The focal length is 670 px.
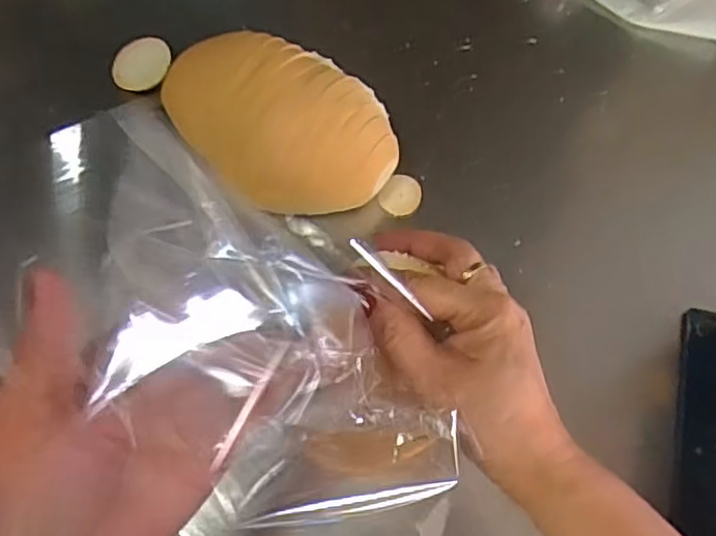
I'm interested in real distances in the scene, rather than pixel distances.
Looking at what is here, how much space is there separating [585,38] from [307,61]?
0.271 metres

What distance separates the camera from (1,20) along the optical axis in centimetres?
106.3

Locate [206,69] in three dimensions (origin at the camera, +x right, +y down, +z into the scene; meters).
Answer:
(-0.110, -0.145, 0.498)

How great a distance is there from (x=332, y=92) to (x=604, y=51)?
27.9 centimetres

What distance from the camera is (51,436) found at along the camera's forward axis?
0.773 feet

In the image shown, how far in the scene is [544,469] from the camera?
28.2 centimetres

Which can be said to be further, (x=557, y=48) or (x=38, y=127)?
(x=38, y=127)

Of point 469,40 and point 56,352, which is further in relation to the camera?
point 469,40

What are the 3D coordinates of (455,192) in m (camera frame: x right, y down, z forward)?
(0.079, -0.061, 0.540)

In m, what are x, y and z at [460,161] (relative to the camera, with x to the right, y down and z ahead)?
(0.085, -0.088, 0.552)

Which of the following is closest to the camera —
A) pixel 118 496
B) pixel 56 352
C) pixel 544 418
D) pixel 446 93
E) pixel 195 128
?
pixel 56 352

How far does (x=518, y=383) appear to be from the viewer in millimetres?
290

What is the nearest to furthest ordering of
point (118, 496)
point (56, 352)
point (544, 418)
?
point (56, 352), point (118, 496), point (544, 418)

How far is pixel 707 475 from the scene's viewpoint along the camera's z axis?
0.448 metres

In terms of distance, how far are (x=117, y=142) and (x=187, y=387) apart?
113 millimetres

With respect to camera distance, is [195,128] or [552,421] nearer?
[552,421]

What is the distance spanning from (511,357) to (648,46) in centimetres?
43.5

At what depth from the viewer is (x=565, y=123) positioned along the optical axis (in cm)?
56.1

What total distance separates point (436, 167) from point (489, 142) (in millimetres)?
52

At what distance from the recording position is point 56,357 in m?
0.232

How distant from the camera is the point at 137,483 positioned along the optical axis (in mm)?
264

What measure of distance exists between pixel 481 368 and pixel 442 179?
279mm

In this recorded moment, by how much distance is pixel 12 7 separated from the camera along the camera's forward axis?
3.517 feet
